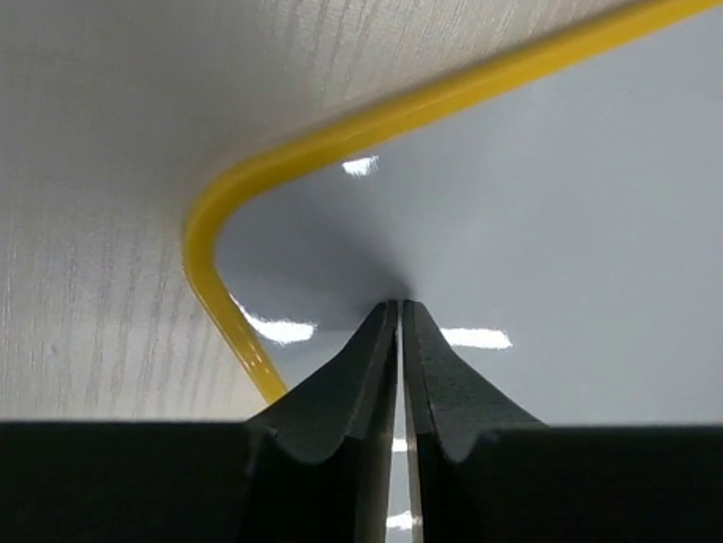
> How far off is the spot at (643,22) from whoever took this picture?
~12.7 cm
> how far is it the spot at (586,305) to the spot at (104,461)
~16.3 cm
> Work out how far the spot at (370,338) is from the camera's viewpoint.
~11.6 cm
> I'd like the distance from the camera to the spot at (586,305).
~17.7 cm
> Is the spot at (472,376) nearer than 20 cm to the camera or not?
yes
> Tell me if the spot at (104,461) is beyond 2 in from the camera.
no
